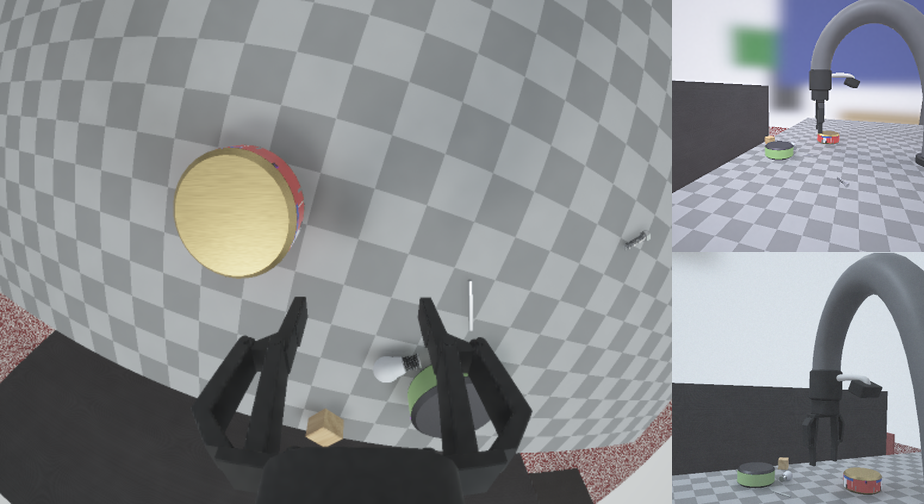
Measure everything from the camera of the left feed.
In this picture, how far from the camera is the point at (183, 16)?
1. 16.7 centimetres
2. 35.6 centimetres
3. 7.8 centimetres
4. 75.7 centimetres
1. 16.7 centimetres
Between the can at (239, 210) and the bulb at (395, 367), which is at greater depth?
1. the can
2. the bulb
2. the bulb
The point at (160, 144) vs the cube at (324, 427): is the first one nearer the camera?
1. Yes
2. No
1. Yes
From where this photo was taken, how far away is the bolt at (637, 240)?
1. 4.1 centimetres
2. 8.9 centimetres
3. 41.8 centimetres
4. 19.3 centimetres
4. 19.3 centimetres
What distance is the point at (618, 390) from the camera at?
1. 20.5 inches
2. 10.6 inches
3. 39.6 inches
2. 10.6 inches
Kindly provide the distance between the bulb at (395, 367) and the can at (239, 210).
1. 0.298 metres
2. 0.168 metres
2. 0.168 metres
